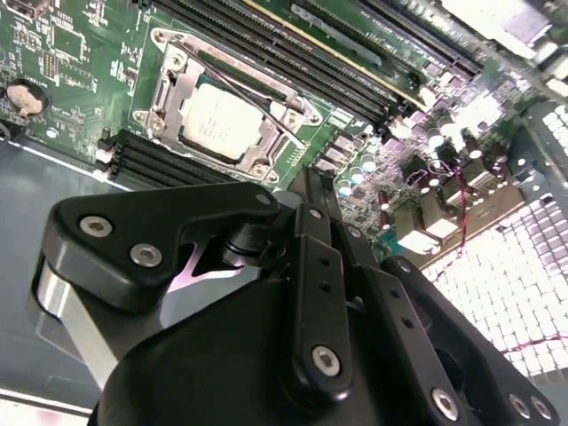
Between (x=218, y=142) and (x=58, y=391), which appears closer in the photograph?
(x=58, y=391)

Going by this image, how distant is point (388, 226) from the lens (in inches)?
9.95

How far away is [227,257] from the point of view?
0.110 m

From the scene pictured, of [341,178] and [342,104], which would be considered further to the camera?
[341,178]

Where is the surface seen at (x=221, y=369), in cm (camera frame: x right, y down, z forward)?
(-1.1, 2.7, 6.0)

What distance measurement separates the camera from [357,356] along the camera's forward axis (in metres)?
0.077

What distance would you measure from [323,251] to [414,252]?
0.182 metres

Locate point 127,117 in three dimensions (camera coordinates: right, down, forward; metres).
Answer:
(-0.099, -0.059, 0.222)

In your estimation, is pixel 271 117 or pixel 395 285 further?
pixel 271 117

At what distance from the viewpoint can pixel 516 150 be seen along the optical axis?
0.676 ft

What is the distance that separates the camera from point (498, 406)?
7.7 cm

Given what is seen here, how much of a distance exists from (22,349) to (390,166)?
0.231 metres

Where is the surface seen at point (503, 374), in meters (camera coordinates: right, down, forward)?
(0.054, 0.040, 0.086)

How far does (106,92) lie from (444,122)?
198 mm

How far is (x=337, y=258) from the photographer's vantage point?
9.6cm

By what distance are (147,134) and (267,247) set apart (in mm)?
149

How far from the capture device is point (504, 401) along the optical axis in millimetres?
77

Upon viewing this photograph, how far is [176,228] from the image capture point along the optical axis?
3.28 inches

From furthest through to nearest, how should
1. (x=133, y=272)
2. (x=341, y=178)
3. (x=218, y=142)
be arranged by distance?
1. (x=341, y=178)
2. (x=218, y=142)
3. (x=133, y=272)

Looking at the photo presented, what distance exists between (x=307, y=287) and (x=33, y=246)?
0.203 metres

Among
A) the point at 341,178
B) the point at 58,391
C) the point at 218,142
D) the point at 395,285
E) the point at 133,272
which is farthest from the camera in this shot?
the point at 341,178

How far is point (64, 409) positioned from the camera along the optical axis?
172 millimetres

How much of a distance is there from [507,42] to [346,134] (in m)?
0.112
